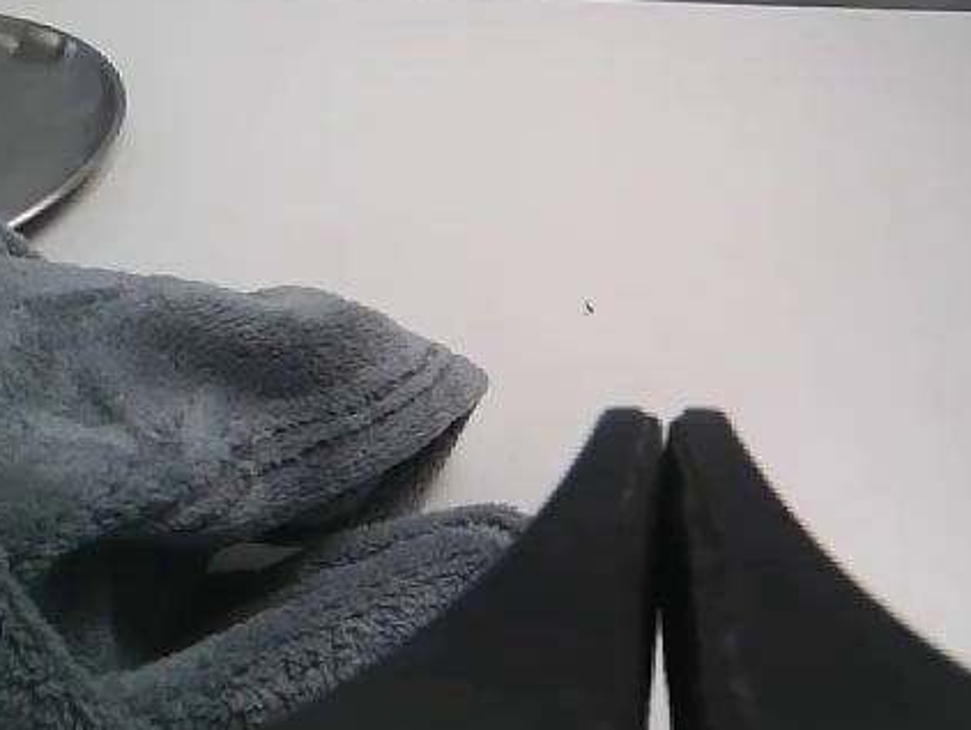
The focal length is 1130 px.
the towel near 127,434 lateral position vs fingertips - 10.2cm to the left.
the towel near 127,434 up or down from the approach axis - Down.
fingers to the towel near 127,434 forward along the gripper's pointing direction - 9.4cm.
